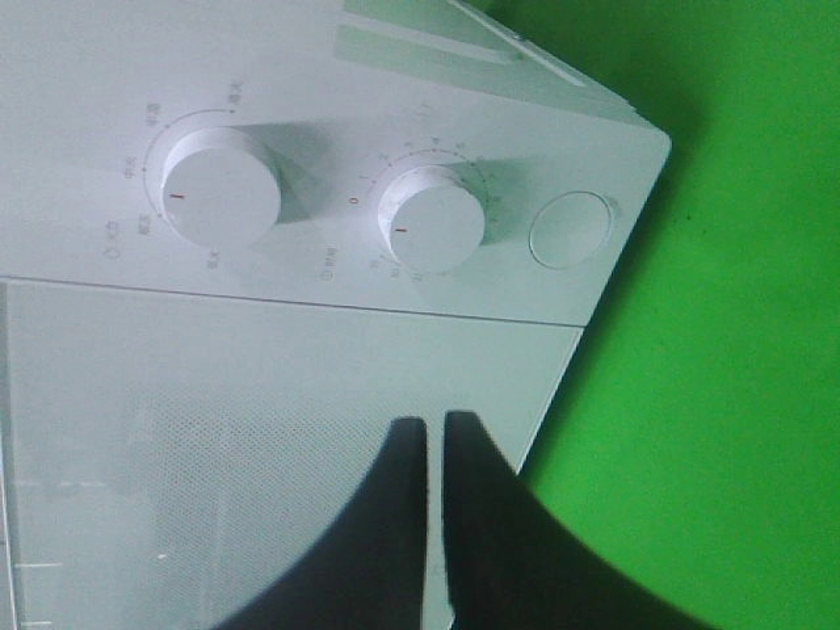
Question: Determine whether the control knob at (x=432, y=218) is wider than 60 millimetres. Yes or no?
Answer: No.

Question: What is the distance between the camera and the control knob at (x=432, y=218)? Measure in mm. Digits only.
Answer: 228

